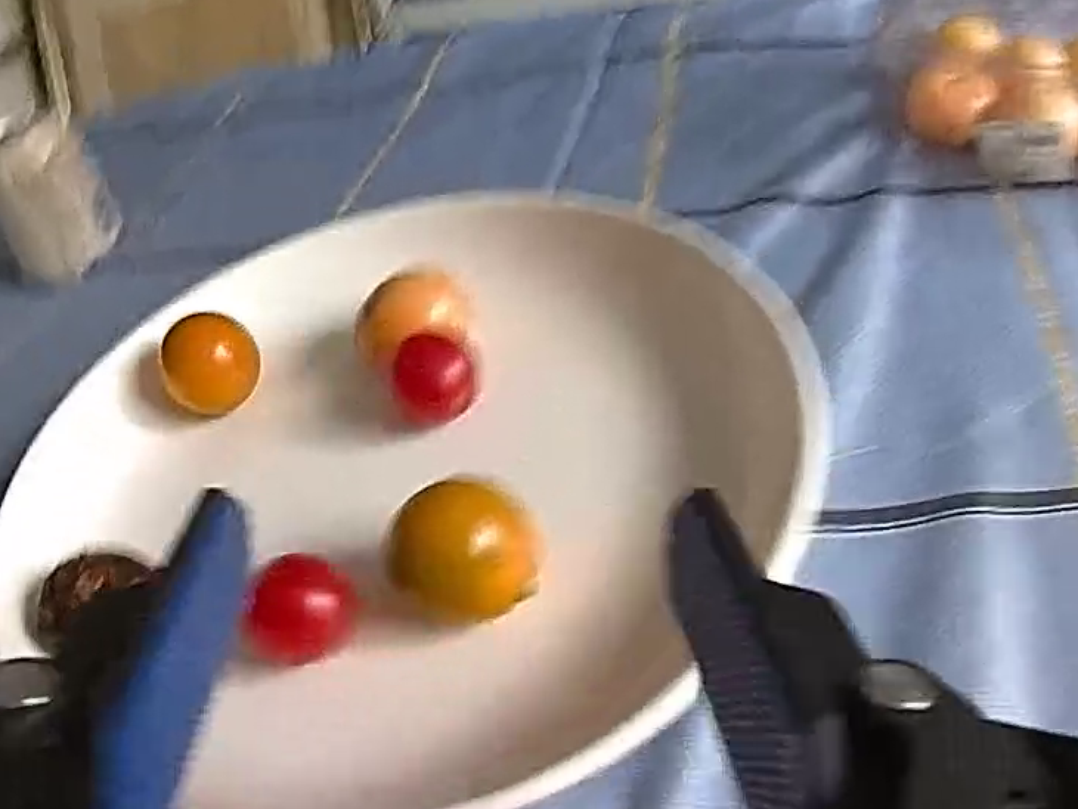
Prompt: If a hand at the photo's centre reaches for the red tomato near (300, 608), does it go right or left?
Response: left

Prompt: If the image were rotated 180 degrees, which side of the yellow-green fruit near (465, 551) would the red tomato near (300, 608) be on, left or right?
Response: right

